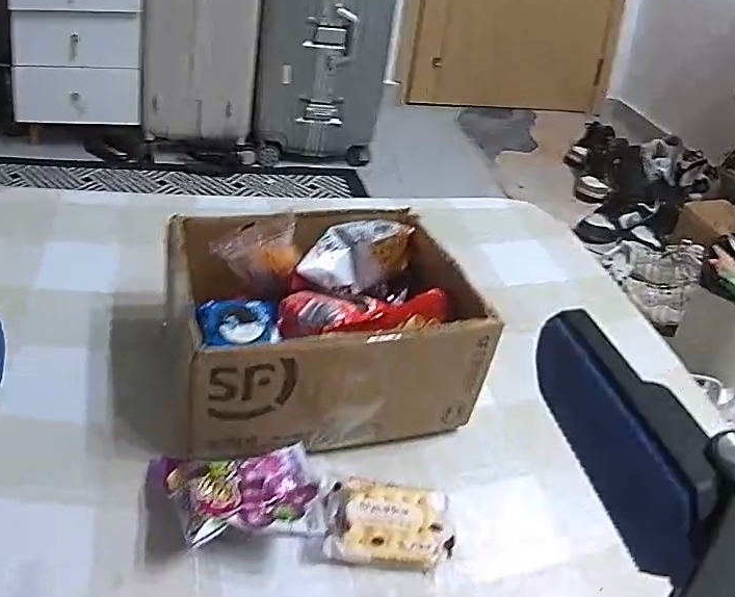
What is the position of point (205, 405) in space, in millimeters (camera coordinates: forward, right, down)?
(442, -111, 78)

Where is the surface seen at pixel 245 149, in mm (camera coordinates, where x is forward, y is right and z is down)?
(2098, -410, -500)

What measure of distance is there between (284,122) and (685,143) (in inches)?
74.89

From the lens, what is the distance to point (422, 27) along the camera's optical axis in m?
2.649

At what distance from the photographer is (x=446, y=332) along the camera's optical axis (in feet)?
1.545

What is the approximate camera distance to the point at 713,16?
2387 millimetres

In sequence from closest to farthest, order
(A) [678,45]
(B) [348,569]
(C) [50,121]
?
(B) [348,569] → (C) [50,121] → (A) [678,45]

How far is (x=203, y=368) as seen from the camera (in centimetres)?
42.2

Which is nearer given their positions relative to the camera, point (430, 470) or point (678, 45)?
point (430, 470)

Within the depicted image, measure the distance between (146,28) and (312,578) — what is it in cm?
175.2

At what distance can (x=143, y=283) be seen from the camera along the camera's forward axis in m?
0.629

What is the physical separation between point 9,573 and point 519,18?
117.37 inches

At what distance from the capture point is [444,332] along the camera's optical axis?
1.543 feet

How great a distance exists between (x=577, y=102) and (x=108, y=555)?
325.9cm

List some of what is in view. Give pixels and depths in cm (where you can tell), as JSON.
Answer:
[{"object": "yellow cracker packet", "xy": [387, 523]}, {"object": "checked table", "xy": [38, 513], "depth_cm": 39.8}, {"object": "purple candy bag", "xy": [238, 497]}, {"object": "brown cardboard box", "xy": [340, 388], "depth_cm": 47.0}]

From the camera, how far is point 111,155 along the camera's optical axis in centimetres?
192.3

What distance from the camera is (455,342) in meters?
0.482

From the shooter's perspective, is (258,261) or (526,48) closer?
(258,261)
